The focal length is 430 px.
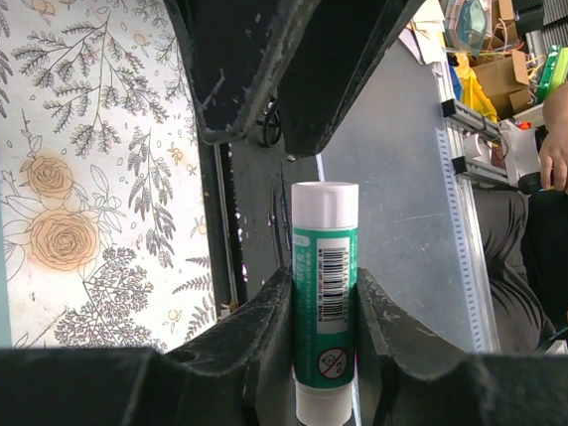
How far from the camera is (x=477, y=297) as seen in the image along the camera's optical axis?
0.724 metres

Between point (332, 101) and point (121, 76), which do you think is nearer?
point (332, 101)

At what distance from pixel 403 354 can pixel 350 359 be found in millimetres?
55

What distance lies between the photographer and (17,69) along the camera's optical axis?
293mm

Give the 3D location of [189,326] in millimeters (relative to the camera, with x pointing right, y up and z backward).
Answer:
(-72, -87, -335)

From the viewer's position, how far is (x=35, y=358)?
36 millimetres

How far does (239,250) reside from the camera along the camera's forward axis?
38.4 centimetres

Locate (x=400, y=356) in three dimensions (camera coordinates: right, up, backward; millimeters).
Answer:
(20, -25, -70)

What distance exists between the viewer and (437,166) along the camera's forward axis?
2.322ft

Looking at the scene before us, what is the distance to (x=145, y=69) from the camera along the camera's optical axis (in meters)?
0.357

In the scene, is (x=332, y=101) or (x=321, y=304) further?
(x=332, y=101)

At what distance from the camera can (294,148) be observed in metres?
0.150

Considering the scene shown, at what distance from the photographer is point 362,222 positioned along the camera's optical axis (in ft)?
1.709

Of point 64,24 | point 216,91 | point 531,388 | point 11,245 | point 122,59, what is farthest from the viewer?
point 122,59

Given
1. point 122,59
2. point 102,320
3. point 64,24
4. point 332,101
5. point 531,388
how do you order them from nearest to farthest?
1. point 531,388
2. point 332,101
3. point 102,320
4. point 64,24
5. point 122,59

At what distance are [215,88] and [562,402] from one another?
0.098m

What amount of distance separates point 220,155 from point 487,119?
0.704 m

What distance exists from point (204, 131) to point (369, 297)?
0.060 metres

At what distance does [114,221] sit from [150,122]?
0.285 feet

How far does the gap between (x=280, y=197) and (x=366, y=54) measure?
30.0cm

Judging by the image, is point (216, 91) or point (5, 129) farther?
point (5, 129)

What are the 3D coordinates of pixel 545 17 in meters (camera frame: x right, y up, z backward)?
(2.114, 1.586, -3.250)

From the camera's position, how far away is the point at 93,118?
1.049 ft
